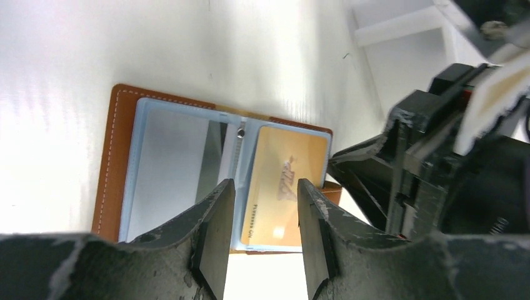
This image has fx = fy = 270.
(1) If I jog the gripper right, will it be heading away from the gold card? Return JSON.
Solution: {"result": false}
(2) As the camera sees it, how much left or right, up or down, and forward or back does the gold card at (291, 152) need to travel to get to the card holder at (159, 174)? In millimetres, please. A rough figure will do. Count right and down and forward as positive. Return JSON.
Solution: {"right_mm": -84, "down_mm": 13, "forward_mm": -32}
